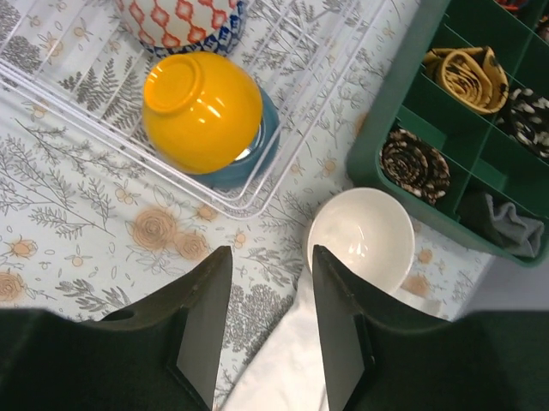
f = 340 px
Comparing the blue-patterned bowl at pixel (220, 43) with the yellow bowl at pixel (202, 107), which one lies closer to the fingertips of the gripper?
=> The yellow bowl
Euclidean distance to the gripper's fingertips: which is smaller, that of the rack at pixel (88, 80) or that of the blue bowl at pixel (232, 175)? Name the object.
=> The blue bowl
